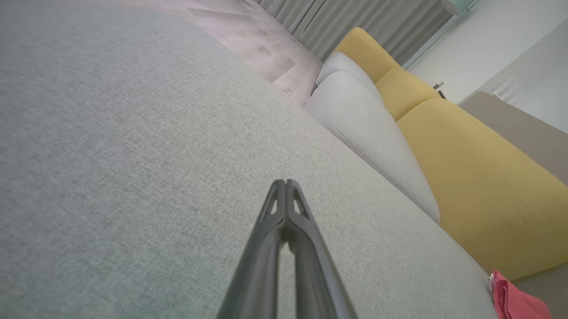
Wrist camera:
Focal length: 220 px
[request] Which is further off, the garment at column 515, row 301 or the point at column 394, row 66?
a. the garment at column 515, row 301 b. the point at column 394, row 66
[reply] b
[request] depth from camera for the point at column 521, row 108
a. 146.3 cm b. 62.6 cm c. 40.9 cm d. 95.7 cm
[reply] a
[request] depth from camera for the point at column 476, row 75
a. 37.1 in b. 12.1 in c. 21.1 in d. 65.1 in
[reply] d
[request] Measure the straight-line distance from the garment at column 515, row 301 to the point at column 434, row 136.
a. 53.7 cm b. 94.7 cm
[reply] b
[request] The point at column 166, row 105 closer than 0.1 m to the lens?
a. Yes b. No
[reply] b
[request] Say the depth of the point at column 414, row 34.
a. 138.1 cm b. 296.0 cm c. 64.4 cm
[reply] b
